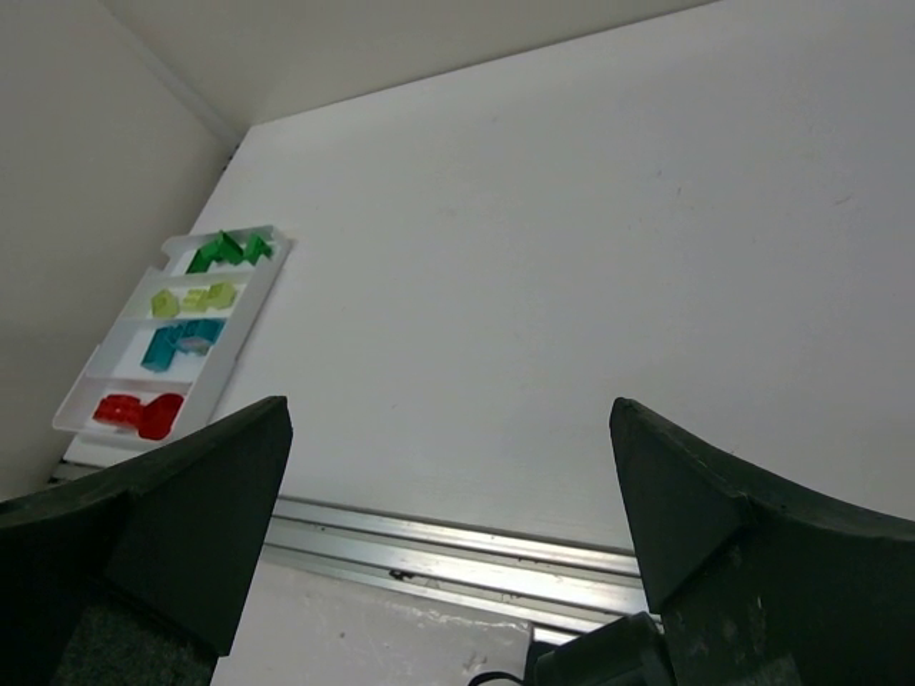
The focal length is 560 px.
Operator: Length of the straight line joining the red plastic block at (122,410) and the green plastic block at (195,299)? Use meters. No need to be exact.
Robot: 0.19 m.
